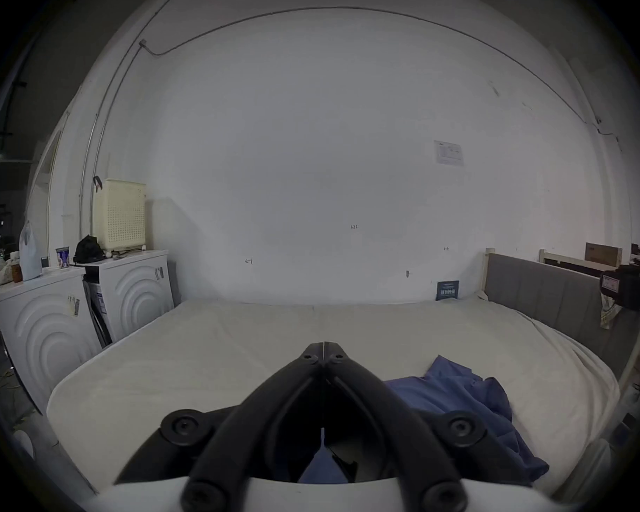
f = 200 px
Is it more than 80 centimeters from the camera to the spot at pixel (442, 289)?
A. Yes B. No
A
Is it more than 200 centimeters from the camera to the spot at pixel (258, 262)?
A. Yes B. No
B
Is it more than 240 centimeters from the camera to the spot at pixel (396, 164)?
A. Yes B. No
B
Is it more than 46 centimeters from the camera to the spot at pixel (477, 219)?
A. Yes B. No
A
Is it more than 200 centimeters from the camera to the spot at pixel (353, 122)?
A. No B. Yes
A
